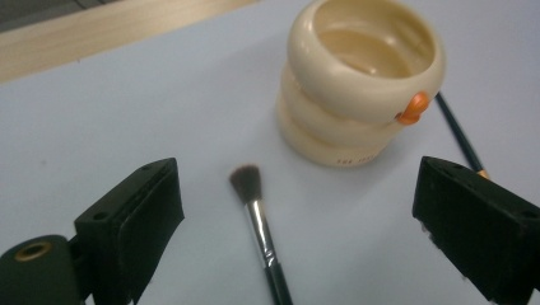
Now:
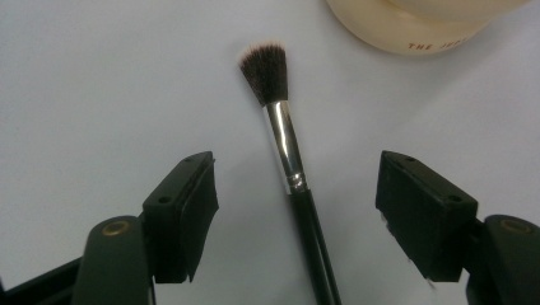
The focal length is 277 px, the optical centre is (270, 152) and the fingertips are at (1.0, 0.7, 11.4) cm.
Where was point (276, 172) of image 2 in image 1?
[254, 250]
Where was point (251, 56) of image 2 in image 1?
[236, 172]
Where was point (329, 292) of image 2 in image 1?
out of view
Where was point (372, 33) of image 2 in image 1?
[314, 155]
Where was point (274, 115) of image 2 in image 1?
[253, 209]
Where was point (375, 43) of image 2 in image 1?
[318, 160]
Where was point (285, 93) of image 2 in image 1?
[260, 195]
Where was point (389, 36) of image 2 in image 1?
[324, 156]
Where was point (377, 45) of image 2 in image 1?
[319, 161]
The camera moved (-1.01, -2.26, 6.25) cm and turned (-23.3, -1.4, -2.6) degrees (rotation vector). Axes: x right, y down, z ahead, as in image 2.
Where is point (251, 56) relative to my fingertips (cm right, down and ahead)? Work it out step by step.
Match in image 1: (236, 172)
Lens distortion: small
With the camera's turn undone = (236, 172) rotated by (23.3, 1.4, 2.6) degrees = (243, 54)
Shift in x = 243 − 251 = -8 px, too small to triangulate
Depth ≈ 13.6 cm
Right of the camera = (x − centre x) × depth ÷ focal length = (251 − 270) × 13.6 ÷ 277 = -0.9 cm
Down from the camera = (y − centre y) × depth ÷ focal length = (56 − 152) × 13.6 ÷ 277 = -4.7 cm
Offset = (right, down, depth) − fingertips = (-0.9, -4.7, 13.6) − (1.0, 0.7, 11.4) = (-1.9, -5.4, 2.2) cm
Between the fingers? no
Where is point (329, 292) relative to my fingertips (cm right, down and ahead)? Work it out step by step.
Match in image 1: out of view, so can't triangulate
Depth ≈ 13.4 cm
Right of the camera = (x − centre x) × depth ÷ focal length = (329 − 270) × 13.4 ÷ 277 = 2.9 cm
Down from the camera = (y − centre y) × depth ÷ focal length = (292 − 152) × 13.4 ÷ 277 = 6.8 cm
Offset = (right, down, depth) − fingertips = (2.9, 6.8, 13.4) − (1.0, 0.7, 11.4) = (1.9, 6.1, 2.0) cm
Between the fingers? no
